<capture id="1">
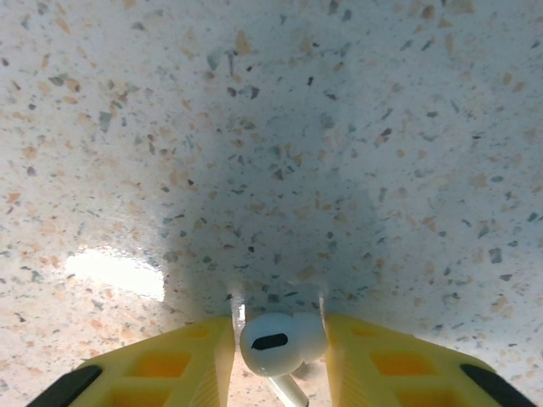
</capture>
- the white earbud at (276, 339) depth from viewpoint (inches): 3.2
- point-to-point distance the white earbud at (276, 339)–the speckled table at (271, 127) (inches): 2.0
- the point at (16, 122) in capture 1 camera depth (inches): 2.9
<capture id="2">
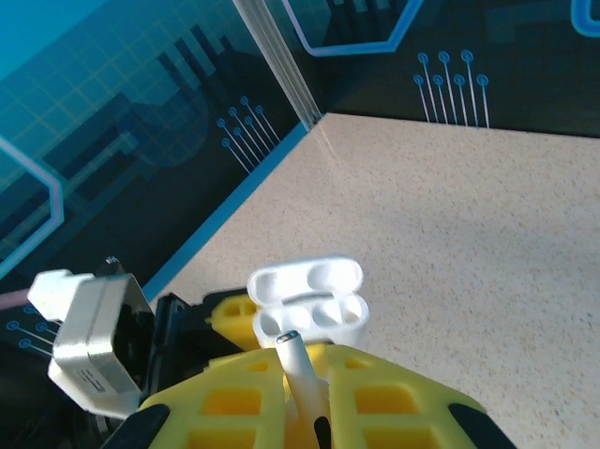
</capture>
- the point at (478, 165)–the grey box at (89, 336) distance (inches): 22.0
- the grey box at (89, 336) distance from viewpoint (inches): 5.7
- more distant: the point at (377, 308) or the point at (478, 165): point at (478, 165)
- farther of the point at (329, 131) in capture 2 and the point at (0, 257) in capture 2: point at (329, 131) in capture 2
